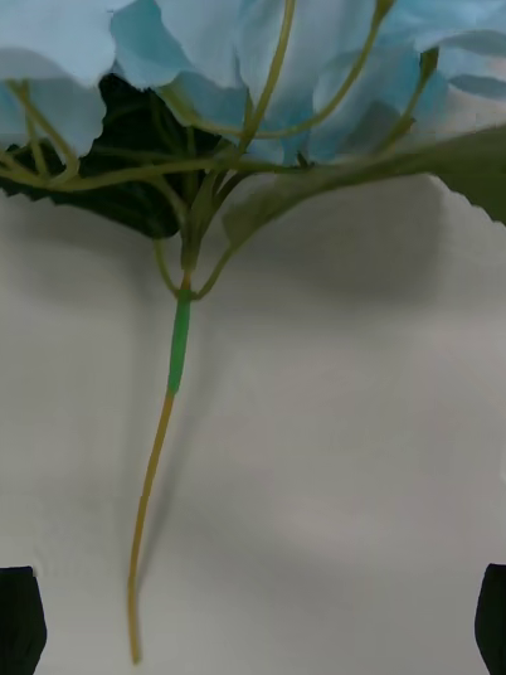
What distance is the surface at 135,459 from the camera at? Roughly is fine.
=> ~18 cm
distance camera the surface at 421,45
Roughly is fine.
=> ~8 cm
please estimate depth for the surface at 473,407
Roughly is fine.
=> ~16 cm
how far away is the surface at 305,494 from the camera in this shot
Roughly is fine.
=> ~18 cm
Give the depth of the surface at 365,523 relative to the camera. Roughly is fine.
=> ~18 cm
